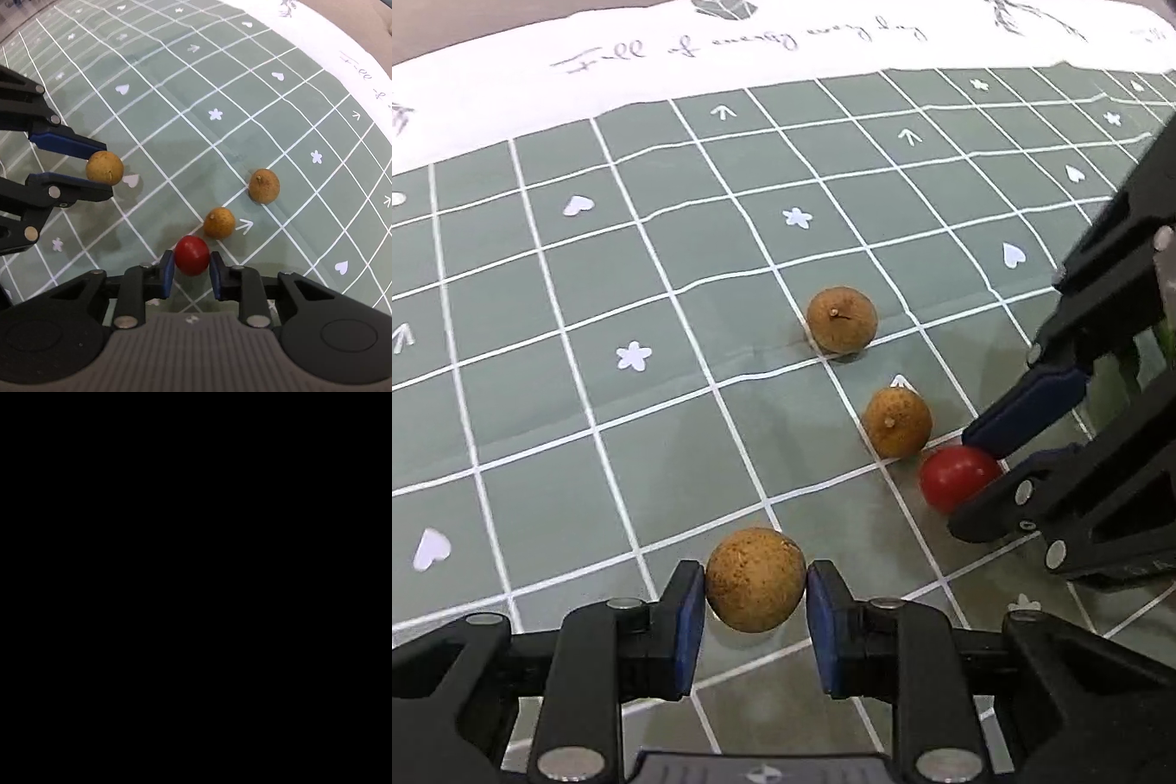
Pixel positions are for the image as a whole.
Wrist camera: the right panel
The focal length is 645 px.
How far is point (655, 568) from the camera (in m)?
0.21
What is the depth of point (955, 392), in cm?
25.8
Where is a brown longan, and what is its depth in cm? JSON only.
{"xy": [754, 581], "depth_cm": 15.2}
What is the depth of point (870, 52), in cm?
39.2
